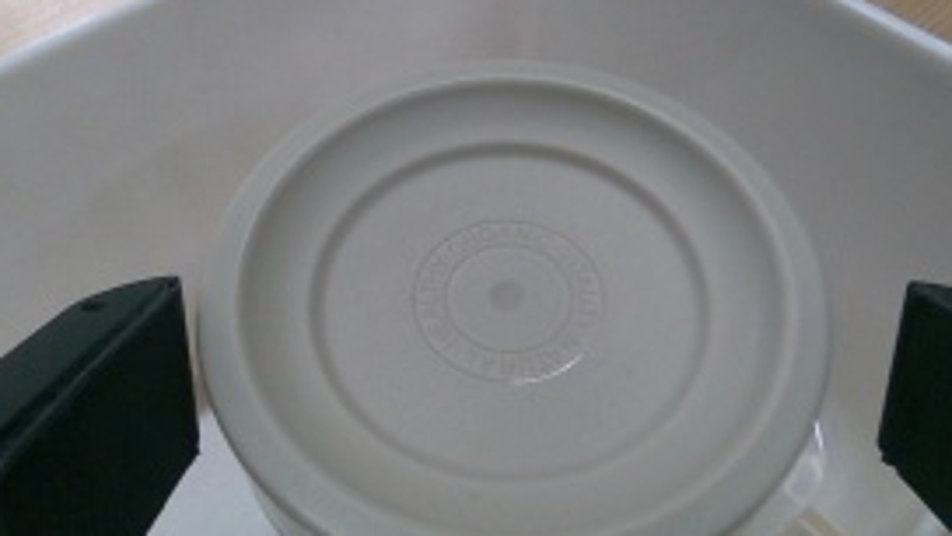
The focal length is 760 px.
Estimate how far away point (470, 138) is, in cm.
11.2
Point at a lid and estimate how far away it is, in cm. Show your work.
Location: (516, 320)
Opposite edges: (201, 329), (824, 329)
Apparent span = 824 - 201 = 623 px
True span ≈ 7.2 cm
Distance = focal length × true span / apparent span = 760 × 7.2 / 623 = 8.8 cm
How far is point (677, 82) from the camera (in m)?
0.16
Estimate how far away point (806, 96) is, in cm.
13.8
